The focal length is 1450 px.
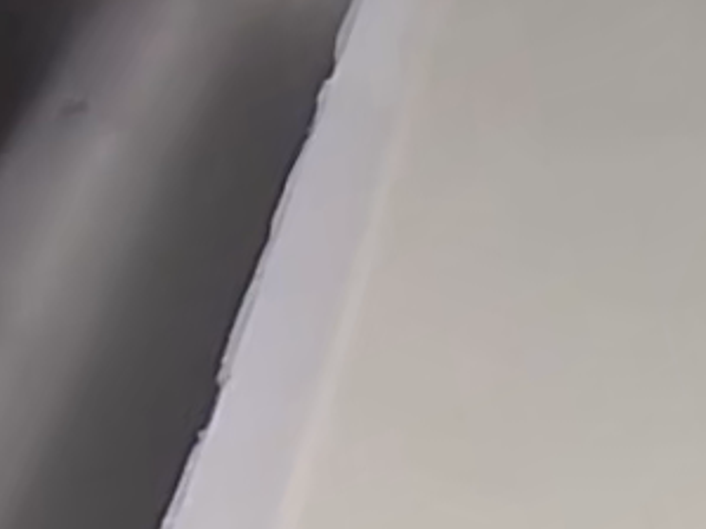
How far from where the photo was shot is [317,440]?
1.865 feet

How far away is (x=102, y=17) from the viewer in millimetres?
2211

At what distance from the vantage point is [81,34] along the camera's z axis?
88.29 inches

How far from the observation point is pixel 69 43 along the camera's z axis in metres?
2.211

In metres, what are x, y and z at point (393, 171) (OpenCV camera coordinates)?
(0.018, -0.043, 0.664)

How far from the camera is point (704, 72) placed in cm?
70.3

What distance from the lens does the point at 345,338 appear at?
0.601 m

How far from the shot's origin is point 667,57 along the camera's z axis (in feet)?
2.336

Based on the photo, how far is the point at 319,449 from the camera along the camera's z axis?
56.5 cm

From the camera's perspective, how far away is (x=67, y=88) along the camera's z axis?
222.9 centimetres
